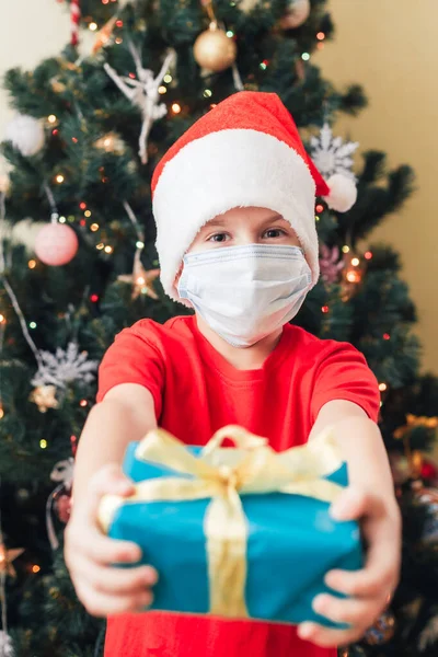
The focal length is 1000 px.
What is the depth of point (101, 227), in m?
1.66
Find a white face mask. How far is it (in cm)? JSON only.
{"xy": [245, 289], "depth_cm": 115.3}
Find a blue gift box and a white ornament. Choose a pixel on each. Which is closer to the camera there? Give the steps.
Blue gift box: pixel (269, 548), depth ≈ 81.8 cm
White ornament: pixel (143, 94), depth ≈ 164.1 cm
Comparison: 81.8 < 164.1
Closer to the camera: blue gift box
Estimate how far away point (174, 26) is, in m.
1.61
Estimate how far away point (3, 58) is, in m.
2.06
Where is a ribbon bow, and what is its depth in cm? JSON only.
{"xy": [228, 491], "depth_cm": 84.5}
